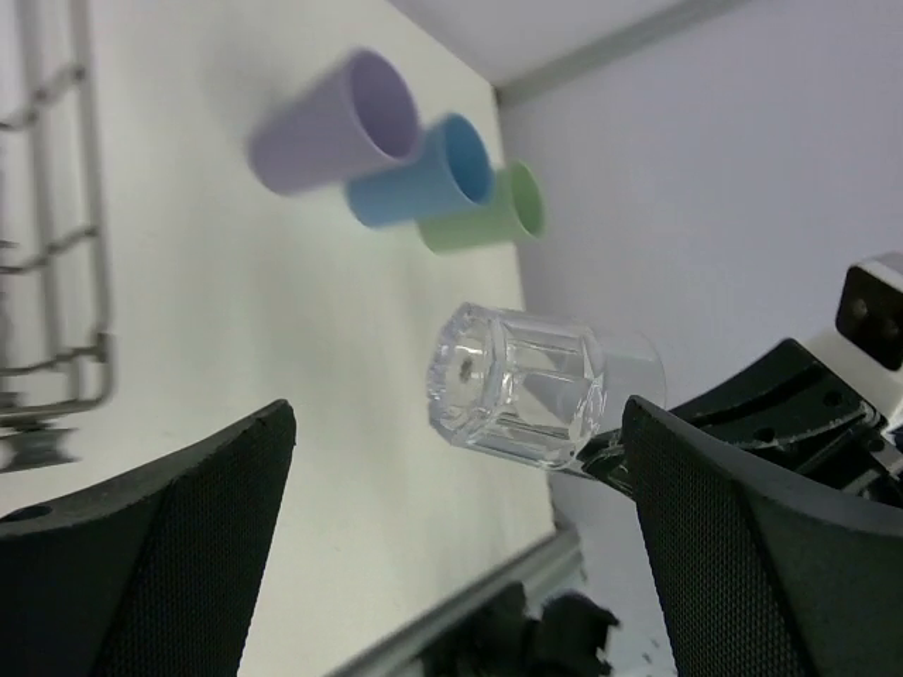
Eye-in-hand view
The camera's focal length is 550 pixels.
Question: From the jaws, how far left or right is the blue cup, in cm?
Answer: 0.7 left

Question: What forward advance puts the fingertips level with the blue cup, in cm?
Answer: 33.1

